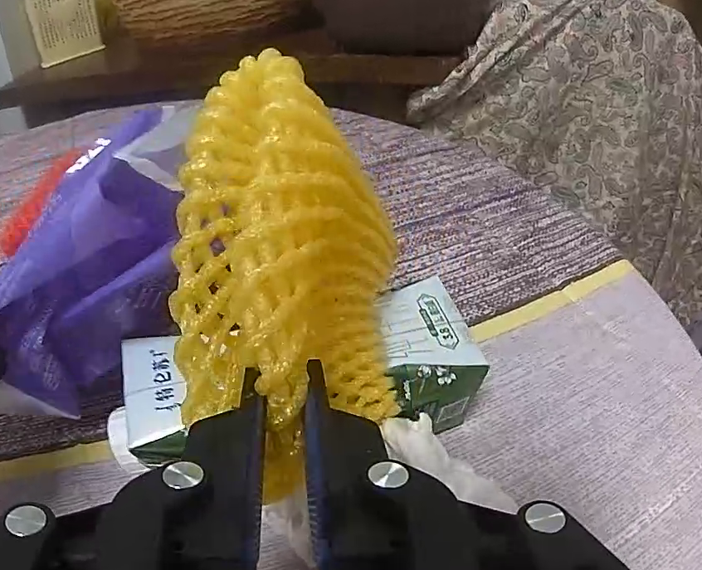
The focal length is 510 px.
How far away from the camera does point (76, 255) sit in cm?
13.1

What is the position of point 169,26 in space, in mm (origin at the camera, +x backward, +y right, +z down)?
(-655, -262, -385)

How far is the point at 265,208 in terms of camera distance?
0.363 ft

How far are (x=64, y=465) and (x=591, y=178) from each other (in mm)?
691

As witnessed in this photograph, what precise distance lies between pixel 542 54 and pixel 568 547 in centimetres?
63.6

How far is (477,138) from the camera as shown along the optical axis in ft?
2.135

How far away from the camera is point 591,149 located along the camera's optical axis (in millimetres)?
630

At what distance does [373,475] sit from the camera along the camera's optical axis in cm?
8.1

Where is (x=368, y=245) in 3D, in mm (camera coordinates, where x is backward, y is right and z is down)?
(-130, 5, -10)

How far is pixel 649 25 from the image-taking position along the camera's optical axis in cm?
52.5

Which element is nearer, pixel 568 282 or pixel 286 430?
pixel 286 430

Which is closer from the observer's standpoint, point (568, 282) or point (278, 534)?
point (278, 534)

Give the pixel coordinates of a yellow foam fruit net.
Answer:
(280, 226)

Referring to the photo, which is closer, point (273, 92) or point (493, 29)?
point (273, 92)

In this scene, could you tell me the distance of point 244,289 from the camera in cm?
10.6

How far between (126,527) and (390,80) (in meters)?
0.638

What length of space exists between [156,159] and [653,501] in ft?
0.701

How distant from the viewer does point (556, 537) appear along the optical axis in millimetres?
69
